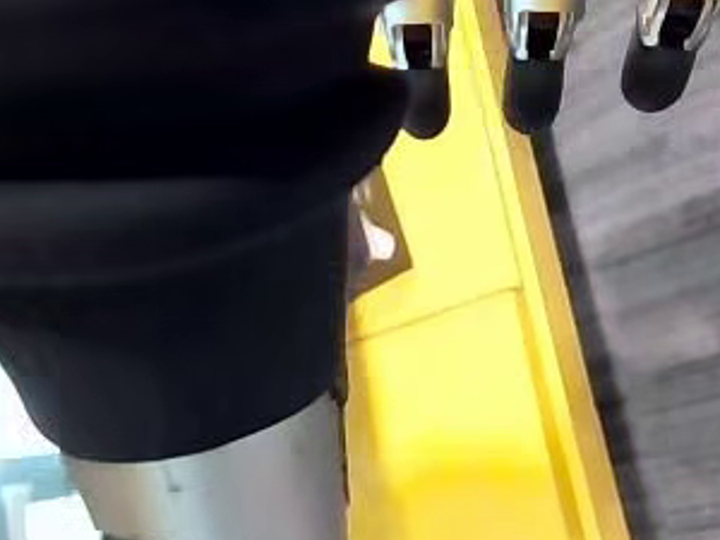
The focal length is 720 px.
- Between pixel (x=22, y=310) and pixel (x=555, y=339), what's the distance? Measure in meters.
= 0.432
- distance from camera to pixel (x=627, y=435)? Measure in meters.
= 0.617
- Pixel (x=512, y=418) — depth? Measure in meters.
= 0.449
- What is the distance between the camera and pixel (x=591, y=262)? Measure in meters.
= 0.655
